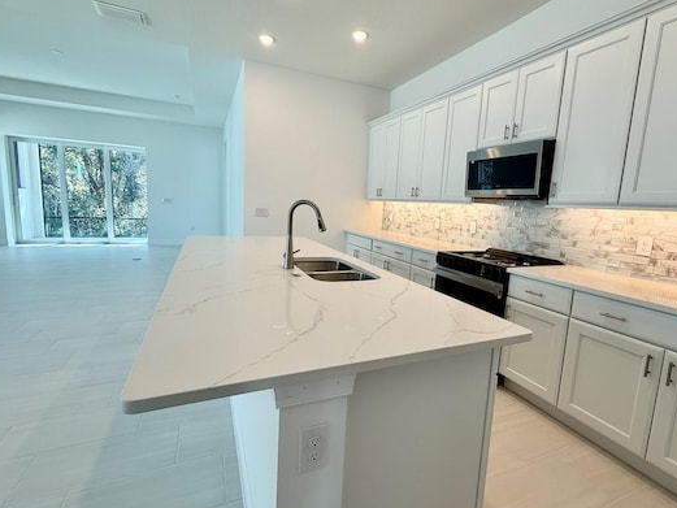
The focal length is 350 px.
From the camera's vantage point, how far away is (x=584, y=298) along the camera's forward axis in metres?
1.82

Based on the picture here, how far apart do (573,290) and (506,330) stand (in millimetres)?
1127

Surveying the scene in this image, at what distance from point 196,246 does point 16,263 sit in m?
5.42

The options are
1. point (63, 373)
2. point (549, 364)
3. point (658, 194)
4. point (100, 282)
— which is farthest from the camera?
point (100, 282)

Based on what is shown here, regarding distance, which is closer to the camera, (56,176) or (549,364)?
(549,364)

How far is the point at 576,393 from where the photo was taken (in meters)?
1.89

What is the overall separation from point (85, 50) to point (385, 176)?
426 centimetres

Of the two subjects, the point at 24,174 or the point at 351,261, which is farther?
the point at 24,174

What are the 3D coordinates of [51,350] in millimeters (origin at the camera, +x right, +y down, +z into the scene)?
(-2293, 772, 2964)

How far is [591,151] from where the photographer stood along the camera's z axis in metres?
2.03

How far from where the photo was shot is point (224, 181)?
832 centimetres

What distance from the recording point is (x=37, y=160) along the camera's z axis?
793 centimetres

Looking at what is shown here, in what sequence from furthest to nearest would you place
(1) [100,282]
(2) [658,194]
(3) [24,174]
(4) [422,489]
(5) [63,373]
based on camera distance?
(3) [24,174], (1) [100,282], (5) [63,373], (2) [658,194], (4) [422,489]

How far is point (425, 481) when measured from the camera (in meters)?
1.15

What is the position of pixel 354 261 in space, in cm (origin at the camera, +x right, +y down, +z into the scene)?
(11, 5, 215)

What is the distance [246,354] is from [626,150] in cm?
227

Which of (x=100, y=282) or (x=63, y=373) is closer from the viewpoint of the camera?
(x=63, y=373)

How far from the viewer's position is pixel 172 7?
296 cm

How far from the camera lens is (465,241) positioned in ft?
11.3

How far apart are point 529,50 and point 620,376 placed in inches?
98.8

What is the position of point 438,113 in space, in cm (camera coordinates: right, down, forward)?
(101, -140, 338)

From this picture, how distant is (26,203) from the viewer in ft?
26.3

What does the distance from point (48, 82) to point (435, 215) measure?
729 cm
